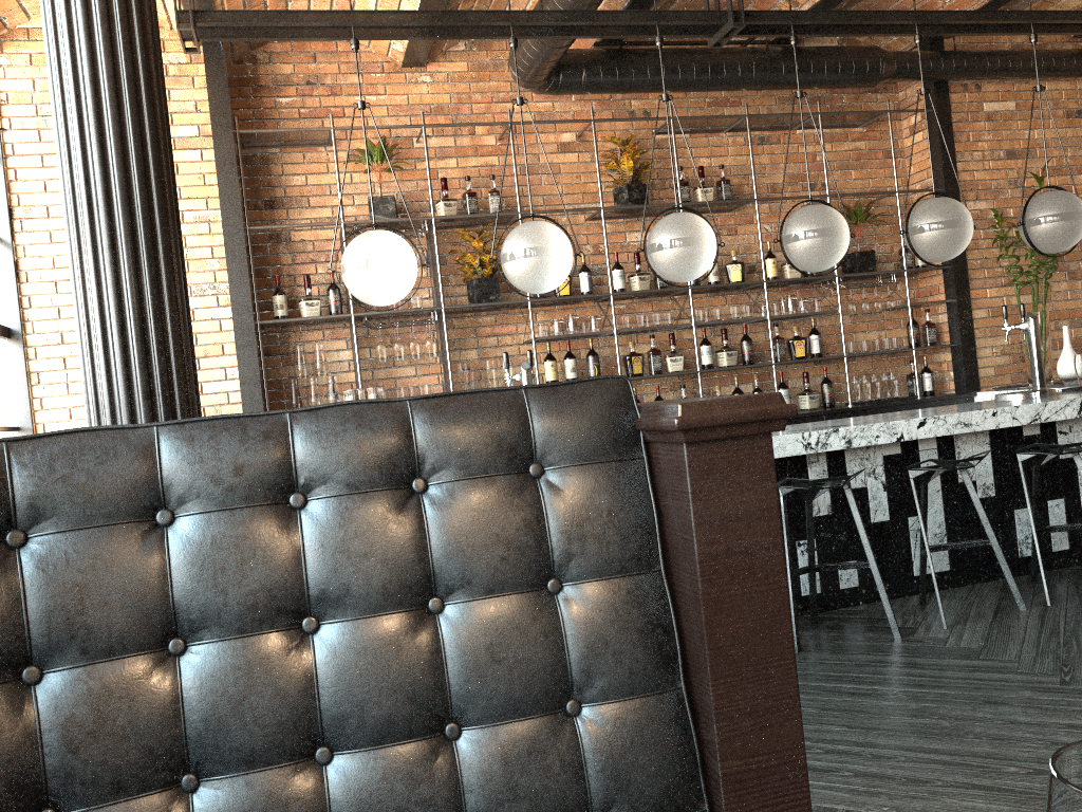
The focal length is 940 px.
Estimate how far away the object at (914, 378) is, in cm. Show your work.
Edge pixels: (911, 359), (914, 398)
True span ≈ 28.8 cm
Span in the image = √((914 - 911)² + (398 - 359)²) = 39 px
Distance = focal length · true span / span in the image = 940 · 28.8 / 39 = 694.2 cm
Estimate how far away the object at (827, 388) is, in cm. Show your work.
Edge pixels: (825, 367), (829, 408)
True span ≈ 30.3 cm
Span in the image = √((829 - 825)² + (408 - 367)²) = 41 px
Distance = focal length · true span / span in the image = 940 · 30.3 / 41 = 694.7 cm
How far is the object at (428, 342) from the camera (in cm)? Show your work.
Edge pixels: (426, 323), (433, 361)
True span ≈ 24.7 cm
Span in the image = √((433 - 426)² + (361 - 323)²) = 39 px
Distance = focal length · true span / span in the image = 940 · 24.7 / 39 = 595.3 cm
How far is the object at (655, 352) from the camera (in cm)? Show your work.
Edge pixels: (653, 334), (656, 375)
True span ≈ 28.4 cm
Span in the image = √((656 - 653)² + (375 - 334)²) = 41 px
Distance = focal length · true span / span in the image = 940 · 28.4 / 41 = 651.1 cm
